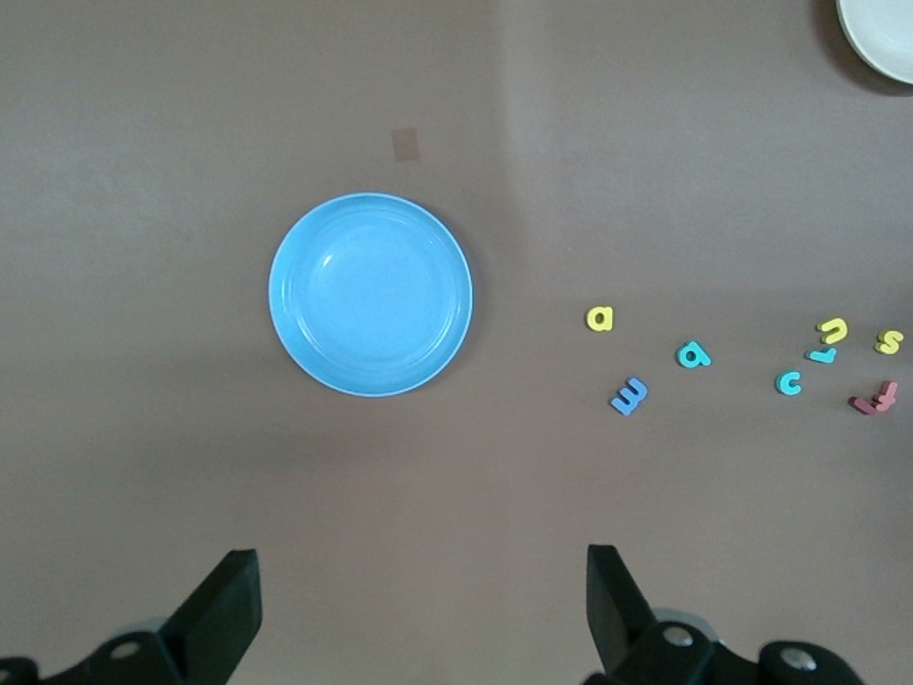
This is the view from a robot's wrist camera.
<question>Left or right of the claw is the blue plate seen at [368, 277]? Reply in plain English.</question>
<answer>It's left for the blue plate.</answer>
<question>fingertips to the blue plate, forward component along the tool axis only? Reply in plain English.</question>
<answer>About 39.8 cm.</answer>
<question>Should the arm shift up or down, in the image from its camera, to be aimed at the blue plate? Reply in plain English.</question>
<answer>Go up.</answer>
